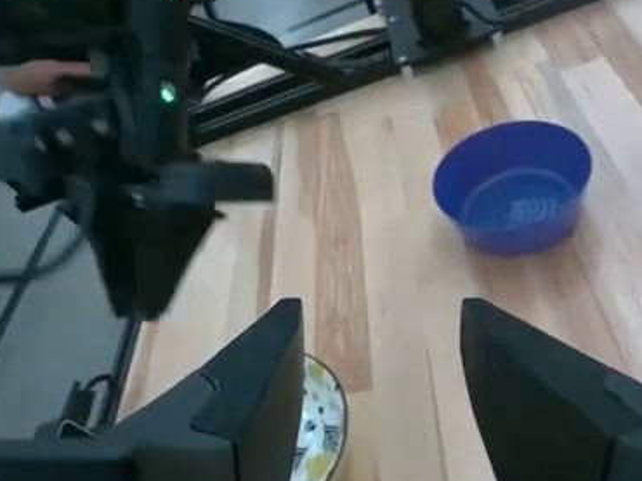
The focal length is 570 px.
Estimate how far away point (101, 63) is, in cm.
29.7
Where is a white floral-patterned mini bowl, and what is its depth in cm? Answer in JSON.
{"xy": [323, 422], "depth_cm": 36.6}
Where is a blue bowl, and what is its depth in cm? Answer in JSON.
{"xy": [512, 174], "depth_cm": 48.2}
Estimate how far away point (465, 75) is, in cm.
62.1
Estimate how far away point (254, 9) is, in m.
2.58
